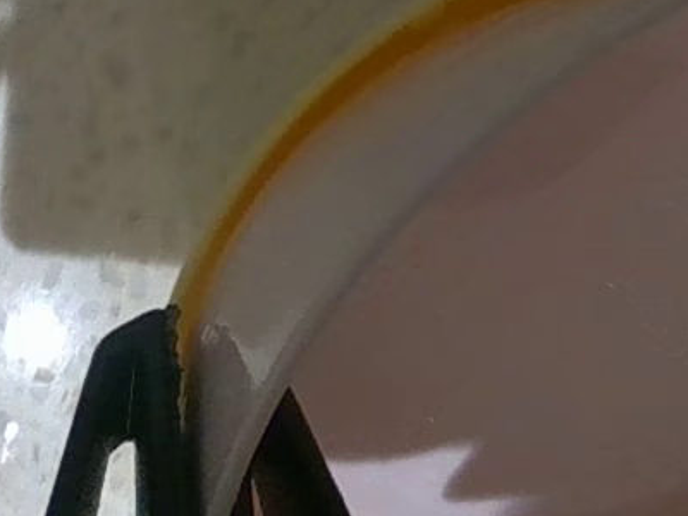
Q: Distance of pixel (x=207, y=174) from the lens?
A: 17.2 centimeters.
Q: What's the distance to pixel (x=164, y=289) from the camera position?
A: The camera is 17.6 centimeters from pixel (x=164, y=289).
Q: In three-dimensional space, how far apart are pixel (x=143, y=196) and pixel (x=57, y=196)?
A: 1.3 centimeters
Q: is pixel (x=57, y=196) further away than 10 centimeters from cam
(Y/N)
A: Y
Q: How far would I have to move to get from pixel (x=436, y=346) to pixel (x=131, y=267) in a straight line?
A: It's about 4.7 centimeters.
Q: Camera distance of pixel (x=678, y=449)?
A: Approximately 18.0 centimeters.
